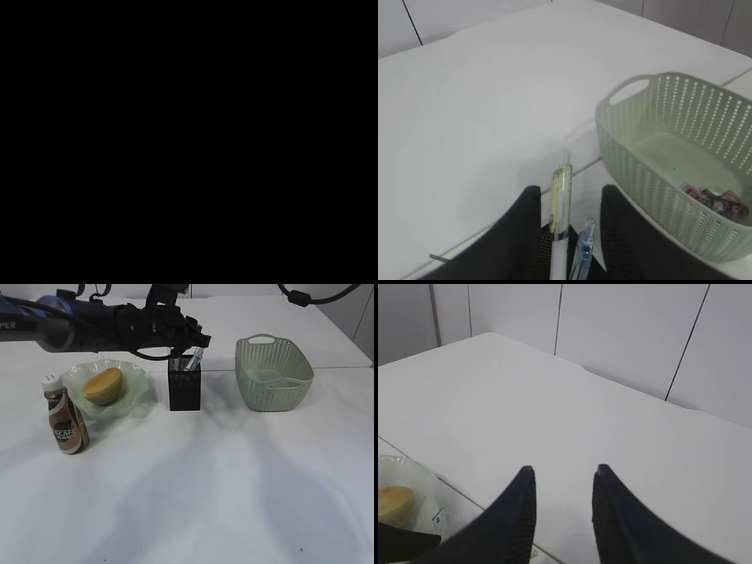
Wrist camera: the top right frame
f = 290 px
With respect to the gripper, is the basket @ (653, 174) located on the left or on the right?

Right

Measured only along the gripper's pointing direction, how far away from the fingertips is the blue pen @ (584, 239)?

0.051 m

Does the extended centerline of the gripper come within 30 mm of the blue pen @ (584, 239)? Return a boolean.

False

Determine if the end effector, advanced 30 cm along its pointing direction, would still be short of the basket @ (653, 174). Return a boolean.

False

